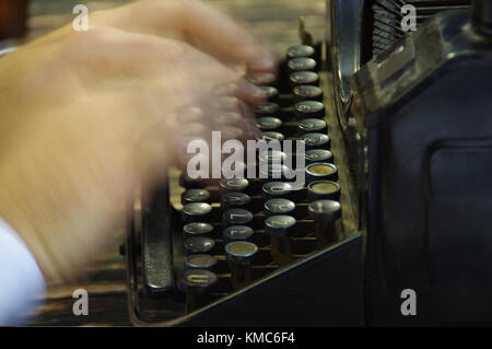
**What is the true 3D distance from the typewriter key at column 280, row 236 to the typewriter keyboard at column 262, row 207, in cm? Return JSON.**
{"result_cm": 5.6}

